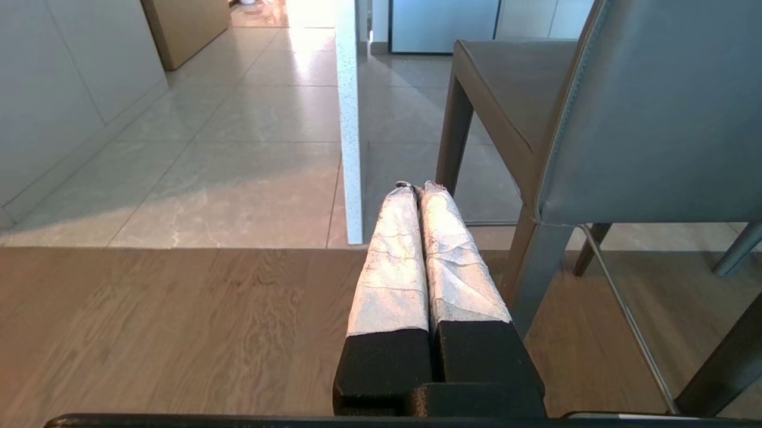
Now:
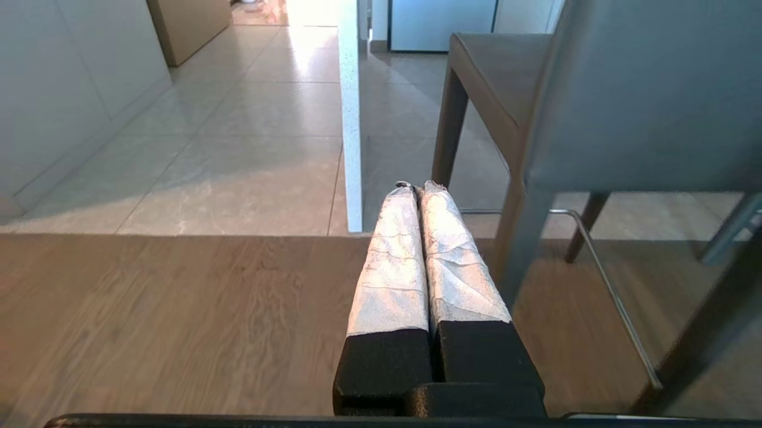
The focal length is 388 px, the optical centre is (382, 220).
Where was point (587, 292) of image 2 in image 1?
[597, 308]
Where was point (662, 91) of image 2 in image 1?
[700, 115]
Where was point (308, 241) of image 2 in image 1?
[306, 254]
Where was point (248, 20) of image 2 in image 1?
[247, 22]
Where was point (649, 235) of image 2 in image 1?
[661, 246]
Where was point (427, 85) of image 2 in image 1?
[429, 89]
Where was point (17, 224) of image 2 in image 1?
[6, 236]
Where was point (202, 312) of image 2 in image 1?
[195, 331]
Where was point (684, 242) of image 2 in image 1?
[698, 253]
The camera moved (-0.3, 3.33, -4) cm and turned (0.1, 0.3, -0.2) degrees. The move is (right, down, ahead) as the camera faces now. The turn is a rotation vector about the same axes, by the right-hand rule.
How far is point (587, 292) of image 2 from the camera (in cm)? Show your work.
Same point in image 1: (597, 308)
Lens distortion: small
Corrected for the turn = (597, 308) rotated by (-0.1, -0.3, 0.2) degrees = (594, 309)
Parallax in y = 309 − 292 = 17 px
Pixels from centre = 309 − 220 = 89 px
Depth = (focal length × move down − pixels from centre × move ahead) / parallax = (388 × 3.33 − 89 × (-4)) / 17 = (1292.04 − (-356)) / 17 = 1648.04 / 17 = 96.9 cm
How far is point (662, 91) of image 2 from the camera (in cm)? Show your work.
Same point in image 1: (700, 115)
Lens distortion: small
Corrected for the turn = (700, 115) rotated by (-0.1, -0.3, 0.2) degrees = (697, 117)
Parallax in x = 697 − 662 = 35 px
Pixels from centre = 697 − 382 = 315 px
Depth = (focal length × move right − pixels from centre × move ahead) / parallax = (388 × (-0.3) − 315 × (-4)) / 35 = (-116.4 − (-1260)) / 35 = 1143.6 / 35 = 32.7 cm
